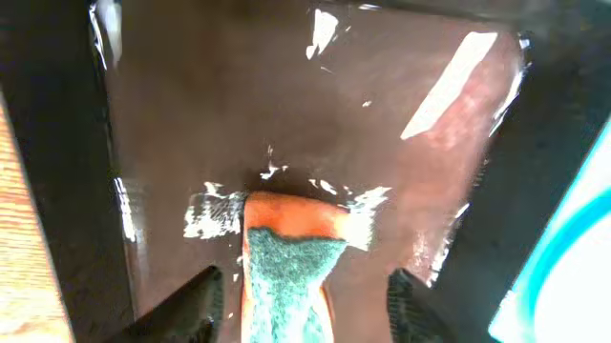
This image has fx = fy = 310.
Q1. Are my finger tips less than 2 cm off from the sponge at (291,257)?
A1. No.

